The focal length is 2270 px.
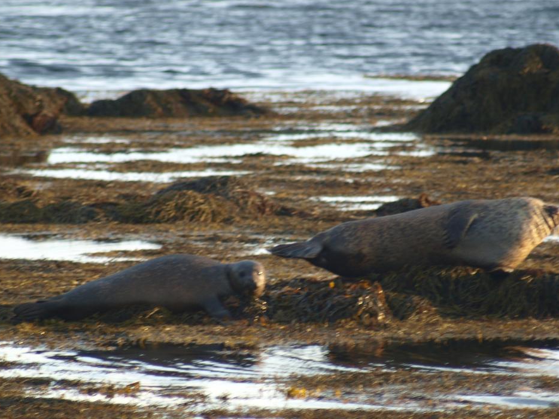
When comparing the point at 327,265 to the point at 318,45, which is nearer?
the point at 327,265

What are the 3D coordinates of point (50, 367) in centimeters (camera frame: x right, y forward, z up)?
(-109, 1079, -75)

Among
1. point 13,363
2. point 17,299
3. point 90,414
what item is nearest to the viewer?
point 90,414

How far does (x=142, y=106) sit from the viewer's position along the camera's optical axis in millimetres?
39696

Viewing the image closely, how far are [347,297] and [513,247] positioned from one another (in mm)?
1380

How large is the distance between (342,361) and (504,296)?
7.78 feet

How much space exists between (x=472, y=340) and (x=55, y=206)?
27.0 ft

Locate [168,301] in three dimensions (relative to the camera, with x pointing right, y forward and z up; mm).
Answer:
(-634, 12956, -527)

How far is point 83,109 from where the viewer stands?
4026 cm

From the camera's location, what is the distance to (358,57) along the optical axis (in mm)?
70802

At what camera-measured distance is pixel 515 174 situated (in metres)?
25.1

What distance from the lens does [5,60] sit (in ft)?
219

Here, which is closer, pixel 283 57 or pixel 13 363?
pixel 13 363

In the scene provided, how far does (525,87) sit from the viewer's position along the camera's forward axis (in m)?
35.1

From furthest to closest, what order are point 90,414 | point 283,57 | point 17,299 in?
point 283,57, point 17,299, point 90,414

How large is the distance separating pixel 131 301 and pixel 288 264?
3180 mm

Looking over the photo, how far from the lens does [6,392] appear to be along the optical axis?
32.5 feet

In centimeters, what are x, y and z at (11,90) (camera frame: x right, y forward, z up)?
(-417, 3526, 185)

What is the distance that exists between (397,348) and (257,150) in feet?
60.1

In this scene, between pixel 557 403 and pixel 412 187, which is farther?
pixel 412 187

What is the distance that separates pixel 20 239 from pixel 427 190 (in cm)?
602

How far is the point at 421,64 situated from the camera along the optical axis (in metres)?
65.1

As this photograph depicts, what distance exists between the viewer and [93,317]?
1283 centimetres
